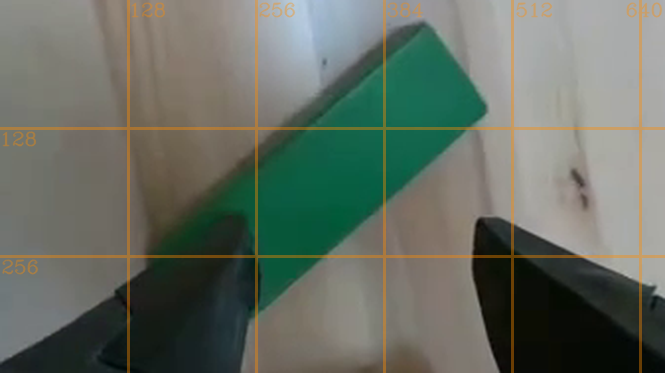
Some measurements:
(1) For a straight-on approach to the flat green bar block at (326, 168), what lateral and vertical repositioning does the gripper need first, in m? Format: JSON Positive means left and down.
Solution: {"left_m": 0.007, "down_m": -0.003}
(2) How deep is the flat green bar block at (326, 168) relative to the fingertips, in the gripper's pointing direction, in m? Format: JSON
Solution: {"value_m": 0.023}
